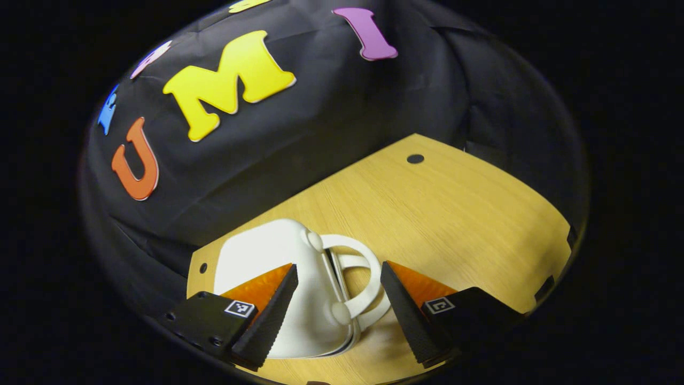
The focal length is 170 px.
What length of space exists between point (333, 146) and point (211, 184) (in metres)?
0.388

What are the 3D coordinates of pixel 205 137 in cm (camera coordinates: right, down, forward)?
(-35.5, -17.0, 31.1)

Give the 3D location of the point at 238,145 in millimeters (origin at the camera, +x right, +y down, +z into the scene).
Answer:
(-262, -142, 359)

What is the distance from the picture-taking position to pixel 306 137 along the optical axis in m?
0.431

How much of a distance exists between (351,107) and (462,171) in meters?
0.380

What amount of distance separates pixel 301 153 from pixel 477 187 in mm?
495

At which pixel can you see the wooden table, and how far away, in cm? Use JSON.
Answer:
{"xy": [454, 214], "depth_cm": 31.2}

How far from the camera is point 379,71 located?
0.368 m

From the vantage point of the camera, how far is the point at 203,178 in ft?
1.177

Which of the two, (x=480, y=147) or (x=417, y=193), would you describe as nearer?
(x=417, y=193)

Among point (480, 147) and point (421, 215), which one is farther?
point (480, 147)

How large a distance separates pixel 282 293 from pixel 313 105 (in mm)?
445

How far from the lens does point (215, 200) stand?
41.3cm

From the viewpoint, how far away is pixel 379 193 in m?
0.441

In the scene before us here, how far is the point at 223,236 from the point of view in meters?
0.498

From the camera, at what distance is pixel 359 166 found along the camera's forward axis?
55.3 centimetres

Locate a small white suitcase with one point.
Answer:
(261, 252)

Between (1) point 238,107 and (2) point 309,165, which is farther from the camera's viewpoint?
(2) point 309,165

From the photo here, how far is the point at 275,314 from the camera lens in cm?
7.0
